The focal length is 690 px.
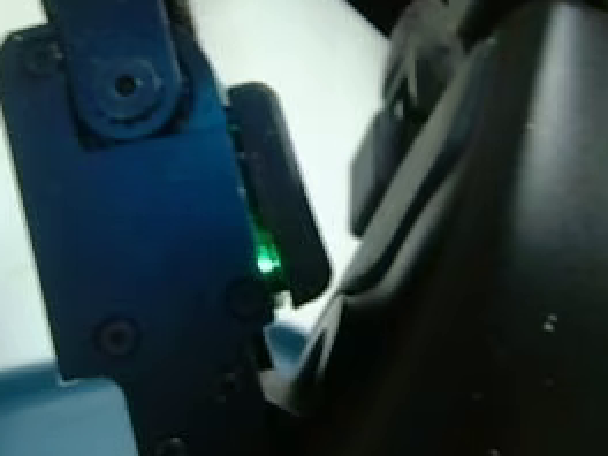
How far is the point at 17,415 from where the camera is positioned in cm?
19.4

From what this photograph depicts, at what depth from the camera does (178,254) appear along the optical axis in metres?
0.068

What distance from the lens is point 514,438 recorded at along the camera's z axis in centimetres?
5.2

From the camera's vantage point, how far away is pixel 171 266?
6.8 cm

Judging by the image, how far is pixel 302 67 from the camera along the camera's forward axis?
16.96 inches

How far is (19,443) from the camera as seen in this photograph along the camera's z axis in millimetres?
191

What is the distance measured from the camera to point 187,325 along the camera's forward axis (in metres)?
0.068

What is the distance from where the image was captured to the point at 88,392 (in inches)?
8.29
